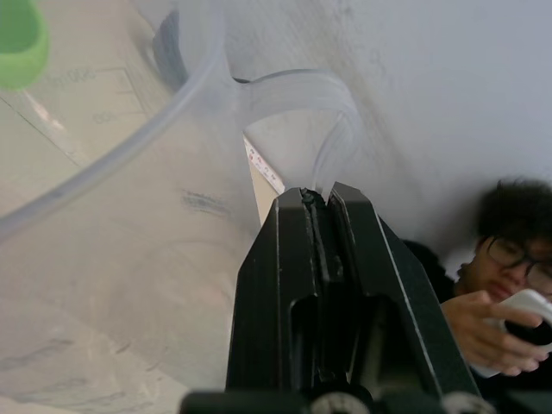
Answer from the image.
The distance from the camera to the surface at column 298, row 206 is 0.072m.
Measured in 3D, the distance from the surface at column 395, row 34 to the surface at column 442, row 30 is 0.064m.
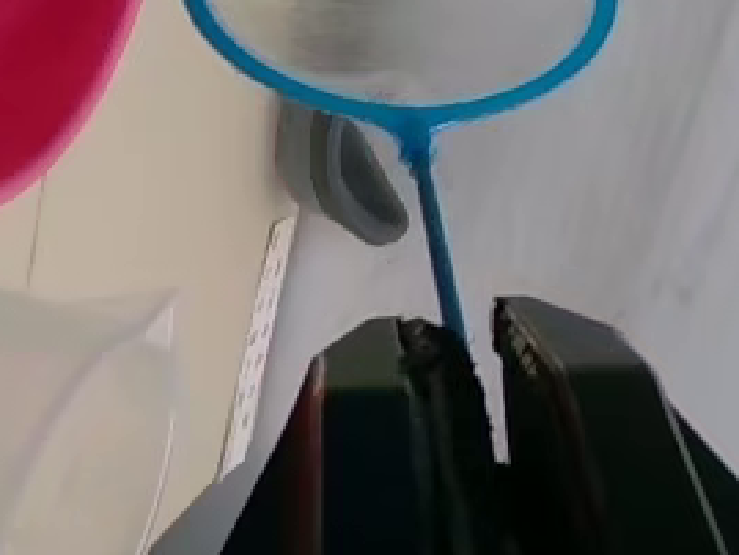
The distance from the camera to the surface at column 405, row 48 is 0.180m.
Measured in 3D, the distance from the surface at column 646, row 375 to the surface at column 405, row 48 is 0.117m.
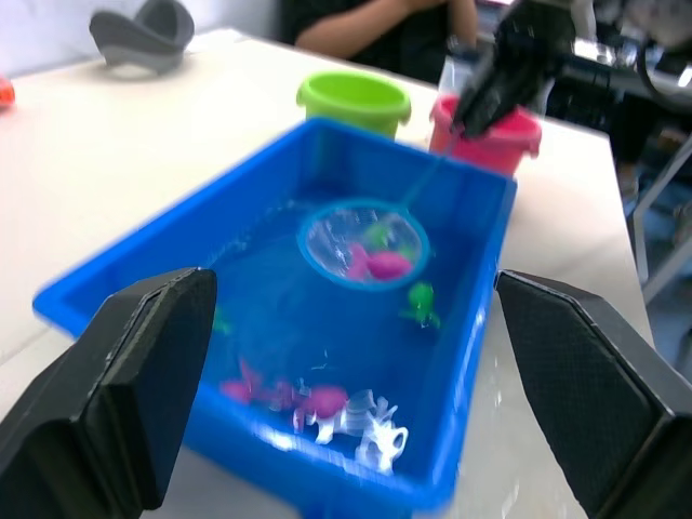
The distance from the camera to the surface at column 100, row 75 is 0.665m.
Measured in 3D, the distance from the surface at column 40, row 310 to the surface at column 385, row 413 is 0.170m.
